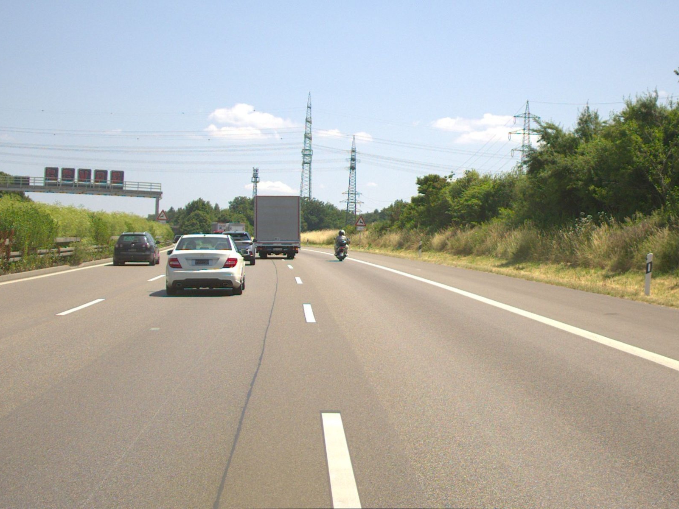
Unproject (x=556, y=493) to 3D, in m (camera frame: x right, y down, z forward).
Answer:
(1.28, 1.41, 8.57)

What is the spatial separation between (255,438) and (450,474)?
6.68 feet

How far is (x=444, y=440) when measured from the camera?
35.6ft

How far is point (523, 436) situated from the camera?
1101 cm

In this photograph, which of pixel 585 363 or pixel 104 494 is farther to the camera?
pixel 585 363

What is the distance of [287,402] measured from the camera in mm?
12858

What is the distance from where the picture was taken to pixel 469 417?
12.1m

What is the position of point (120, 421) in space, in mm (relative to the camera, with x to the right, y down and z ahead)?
(-1736, 1318, 11581)

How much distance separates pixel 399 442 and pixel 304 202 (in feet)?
226

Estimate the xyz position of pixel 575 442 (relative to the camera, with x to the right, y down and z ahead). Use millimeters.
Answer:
(1723, 1365, 10592)

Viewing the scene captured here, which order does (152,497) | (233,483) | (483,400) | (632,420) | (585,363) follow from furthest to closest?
1. (585,363)
2. (483,400)
3. (632,420)
4. (233,483)
5. (152,497)

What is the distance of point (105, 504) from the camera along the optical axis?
826 centimetres

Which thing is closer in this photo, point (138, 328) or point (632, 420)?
point (632, 420)

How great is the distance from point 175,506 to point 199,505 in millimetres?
133

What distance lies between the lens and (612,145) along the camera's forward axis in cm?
6533

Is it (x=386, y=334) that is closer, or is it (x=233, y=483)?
(x=233, y=483)

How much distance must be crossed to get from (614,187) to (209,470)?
182 ft

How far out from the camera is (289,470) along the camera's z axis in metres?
9.27

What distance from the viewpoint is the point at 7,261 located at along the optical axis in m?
42.8

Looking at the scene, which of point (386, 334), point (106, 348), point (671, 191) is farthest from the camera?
point (671, 191)

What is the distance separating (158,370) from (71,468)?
6574 mm

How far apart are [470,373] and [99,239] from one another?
49725mm

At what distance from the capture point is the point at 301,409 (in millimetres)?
12307
